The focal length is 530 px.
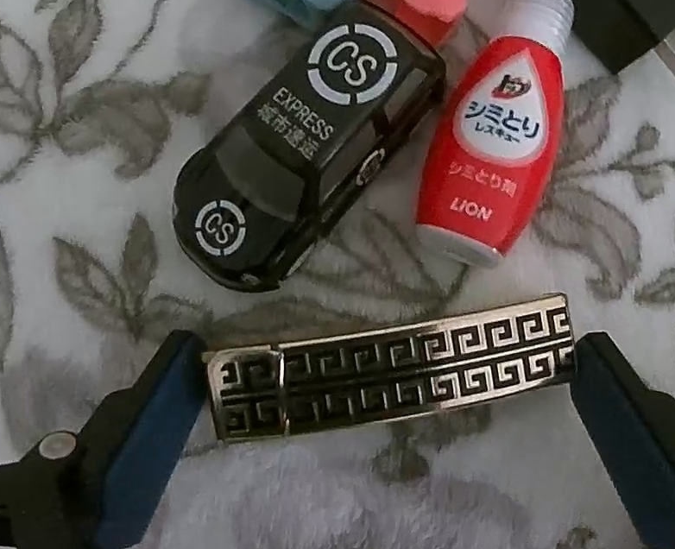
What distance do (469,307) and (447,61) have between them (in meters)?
0.061

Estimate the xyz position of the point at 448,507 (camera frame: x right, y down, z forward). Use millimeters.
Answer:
(25, 57, 117)

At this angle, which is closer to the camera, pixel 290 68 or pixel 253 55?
pixel 290 68

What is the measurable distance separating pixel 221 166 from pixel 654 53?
0.406 ft

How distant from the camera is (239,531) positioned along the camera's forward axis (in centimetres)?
11.6

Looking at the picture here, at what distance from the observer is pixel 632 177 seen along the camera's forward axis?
0.399ft

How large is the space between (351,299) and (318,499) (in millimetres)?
48

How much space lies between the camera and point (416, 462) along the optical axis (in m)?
0.117

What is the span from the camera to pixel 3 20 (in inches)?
4.84

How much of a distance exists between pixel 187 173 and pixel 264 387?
0.047m

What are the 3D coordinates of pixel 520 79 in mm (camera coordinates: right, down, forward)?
(39, -41, 104)

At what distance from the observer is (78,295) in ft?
0.389

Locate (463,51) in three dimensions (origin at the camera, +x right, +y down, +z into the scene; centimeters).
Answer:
(3.2, -5.6, 12.3)

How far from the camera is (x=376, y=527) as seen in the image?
116 mm

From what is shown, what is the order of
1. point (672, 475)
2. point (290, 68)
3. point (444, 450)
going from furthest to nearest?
point (444, 450) → point (290, 68) → point (672, 475)

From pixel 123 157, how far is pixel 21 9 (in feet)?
0.210

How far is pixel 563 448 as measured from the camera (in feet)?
0.385

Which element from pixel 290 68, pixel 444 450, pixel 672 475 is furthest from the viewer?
pixel 444 450

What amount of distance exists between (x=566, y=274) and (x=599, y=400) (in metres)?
0.036

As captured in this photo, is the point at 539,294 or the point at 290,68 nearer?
the point at 290,68

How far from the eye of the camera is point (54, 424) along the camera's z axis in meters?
0.117

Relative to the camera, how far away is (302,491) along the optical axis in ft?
0.383
